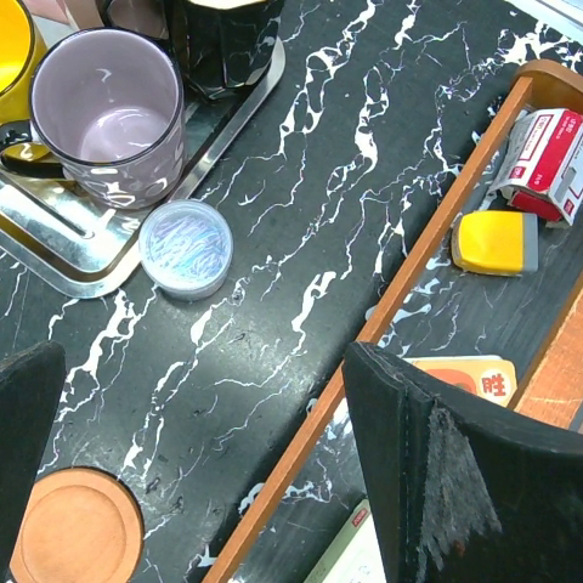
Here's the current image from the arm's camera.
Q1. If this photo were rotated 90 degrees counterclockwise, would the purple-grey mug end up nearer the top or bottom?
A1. Bottom

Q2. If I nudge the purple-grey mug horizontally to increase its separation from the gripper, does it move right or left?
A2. Left

